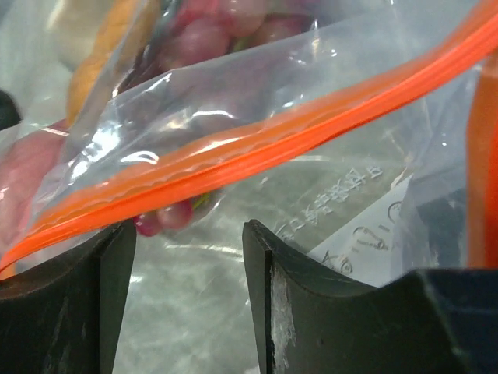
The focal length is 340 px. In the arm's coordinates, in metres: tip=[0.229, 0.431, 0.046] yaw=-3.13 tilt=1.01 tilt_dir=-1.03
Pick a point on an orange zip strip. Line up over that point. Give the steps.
Orange zip strip: pixel (496, 121)
Going straight down, the gripper lands at: (233, 218)
Gap right in the picture ≈ 0.103 m
Gap up in the picture ≈ 0.041 m
Picture right, in the arm's axes = (cos(yaw), sin(yaw)) = (cos(-3.13), sin(-3.13)) = (-1.000, -0.012)
Picture up, in the arm's axes = (-sin(yaw), cos(yaw)) = (0.012, -1.000)
Move = gap right · picture right + gap up · picture up = 0.103 · (-1.000, -0.012) + 0.041 · (0.012, -1.000) = (-0.103, -0.042) m
Target = tip + move = (0.229, 0.431) + (-0.103, -0.042) = (0.126, 0.389) m
Length of the move = √((-0.103)² + (-0.042)²) = 0.111 m
Lined up already (within 0.02 m)? 0.111 ≥ 0.02, so no
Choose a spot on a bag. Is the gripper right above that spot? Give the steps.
Bag: pixel (215, 122)
Going straight down, the gripper lands at: (233, 218)
Gap right in the picture ≈ 0.017 m (as if seen from straight overhead; perspective puts the point's pixel left of the landing spot)
Gap up in the picture ≈ 0.044 m
Picture right, in the arm's axes = (cos(yaw), sin(yaw)) = (cos(-3.13), sin(-3.13)) = (-1.000, -0.012)
Picture up, in the arm's axes = (-sin(yaw), cos(yaw)) = (0.012, -1.000)
Move = gap right · picture right + gap up · picture up = 0.017 · (-1.000, -0.012) + 0.044 · (0.012, -1.000) = (-0.016, -0.044) m
Target = tip + move = (0.229, 0.431) + (-0.016, -0.044) = (0.213, 0.387) m
Length of the move = √((-0.016)² + (-0.044)²) = 0.047 m
Lined up (within 0.02 m)? 0.047 ≥ 0.02, so no
